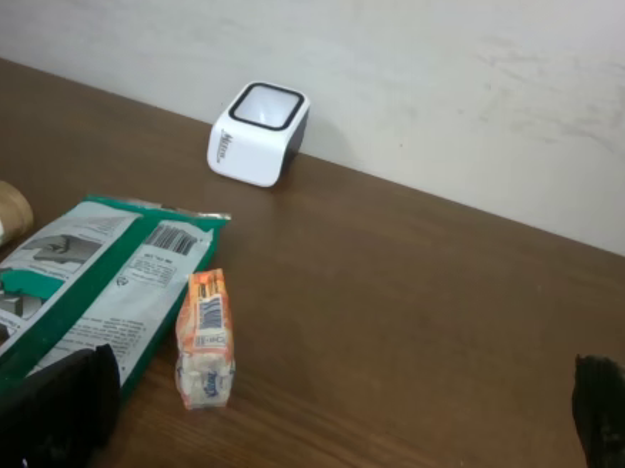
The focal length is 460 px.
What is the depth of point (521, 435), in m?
0.312
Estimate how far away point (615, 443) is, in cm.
8.1
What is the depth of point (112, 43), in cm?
68.4
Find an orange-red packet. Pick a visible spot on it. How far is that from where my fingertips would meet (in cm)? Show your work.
Where the fingertips would meet: pixel (334, 379), depth ≈ 9.5 cm
Orange-red packet: pixel (204, 370), depth ≈ 26.0 cm
Forward = object depth − fingertip depth = 26.0 − 9.5 = 16.5 cm
Right of the fingertips ≈ -7.3 cm
Down from the fingertips ≈ 5.6 cm
Total distance = √(forward² + right² + down²) = √(16.5² + (-7.3)² + 5.6²) = 18.9 cm
